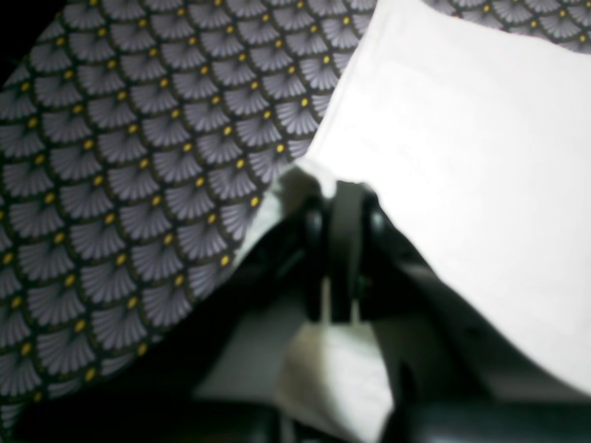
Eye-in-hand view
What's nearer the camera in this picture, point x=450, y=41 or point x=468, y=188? point x=468, y=188
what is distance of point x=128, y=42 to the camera 263 millimeters
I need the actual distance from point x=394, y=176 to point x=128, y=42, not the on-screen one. 219 millimeters
